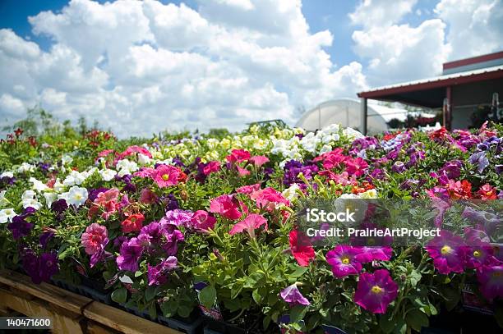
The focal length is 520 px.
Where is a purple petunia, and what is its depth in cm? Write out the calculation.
Pixel: (376, 291)
Edge pixels: (365, 308), (388, 272)
Span in the image = √((388 - 365)² + (308 - 272)²) = 43 px
Actual span ≈ 7.1 cm
Depth = focal length × actual span / span in the image = 520 × 7.1 / 43 = 85.9 cm
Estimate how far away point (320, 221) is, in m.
0.902
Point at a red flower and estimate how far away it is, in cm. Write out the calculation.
Pixel: (301, 248)
Edge pixels: (294, 230), (307, 265)
Span in the image = √((307 - 294)² + (265 - 230)²) = 37 px
Actual span ≈ 6.4 cm
Depth = focal length × actual span / span in the image = 520 × 6.4 / 37 = 89.9 cm
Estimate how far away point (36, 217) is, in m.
1.027
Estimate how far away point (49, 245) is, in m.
0.998
